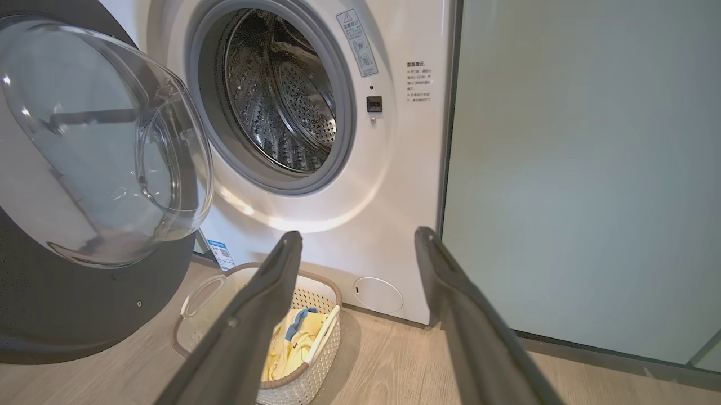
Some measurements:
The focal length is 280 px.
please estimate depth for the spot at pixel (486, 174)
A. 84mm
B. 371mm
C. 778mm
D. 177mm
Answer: B. 371mm
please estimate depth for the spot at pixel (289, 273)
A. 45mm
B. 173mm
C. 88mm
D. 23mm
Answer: C. 88mm
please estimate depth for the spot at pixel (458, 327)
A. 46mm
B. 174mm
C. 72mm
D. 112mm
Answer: C. 72mm
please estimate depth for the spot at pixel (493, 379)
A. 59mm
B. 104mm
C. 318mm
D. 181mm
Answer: A. 59mm
